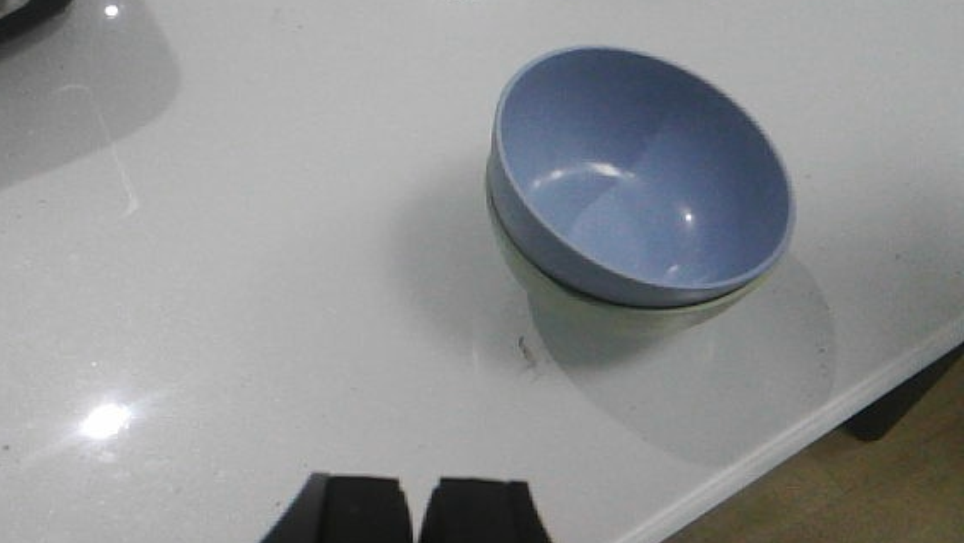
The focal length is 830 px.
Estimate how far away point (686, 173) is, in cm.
40.4
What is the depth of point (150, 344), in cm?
39.5
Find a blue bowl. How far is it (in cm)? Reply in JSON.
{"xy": [635, 183], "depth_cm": 41.1}
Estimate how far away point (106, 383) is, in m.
0.386
